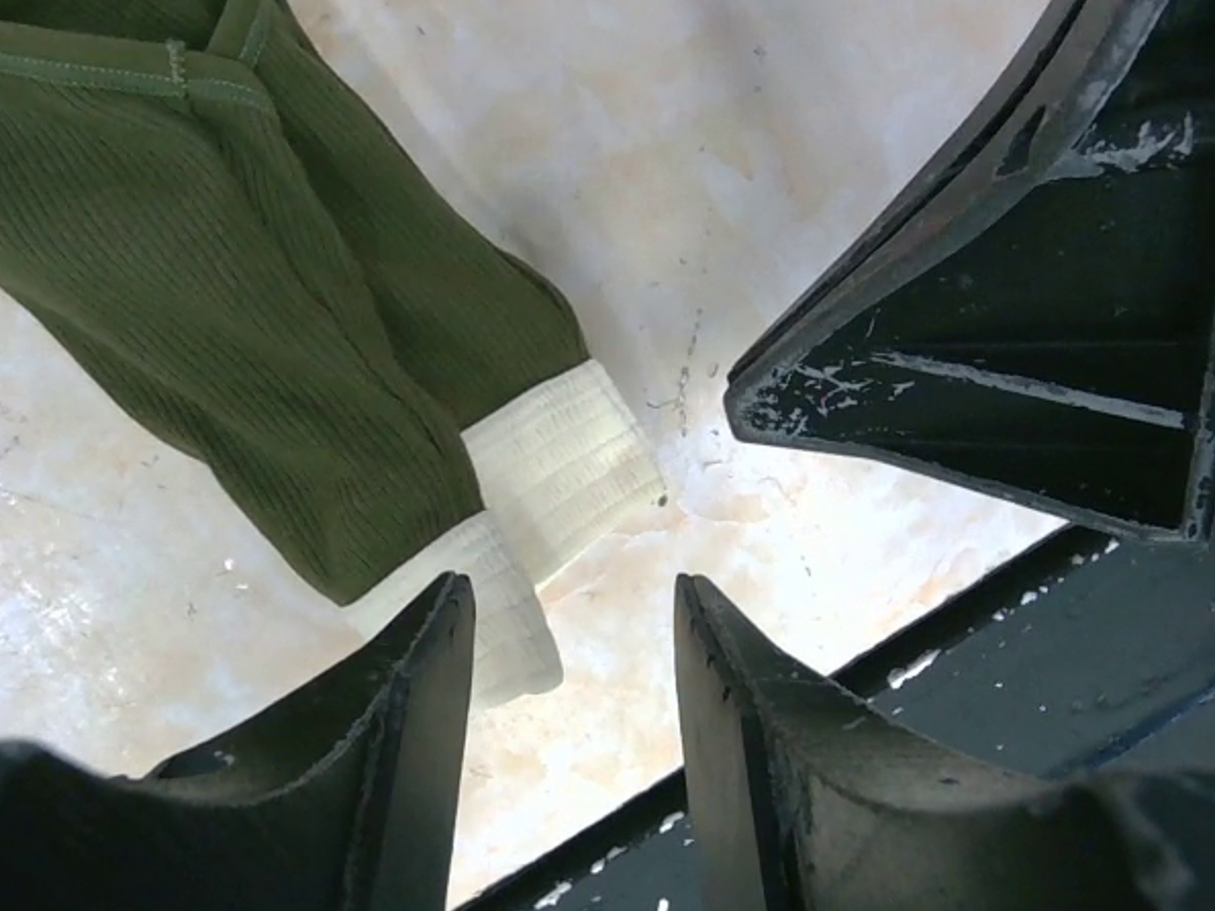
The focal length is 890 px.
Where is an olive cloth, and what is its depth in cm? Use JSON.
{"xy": [121, 131], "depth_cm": 16.2}
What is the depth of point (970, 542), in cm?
25.1
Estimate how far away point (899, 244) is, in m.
0.130
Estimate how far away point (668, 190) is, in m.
0.216
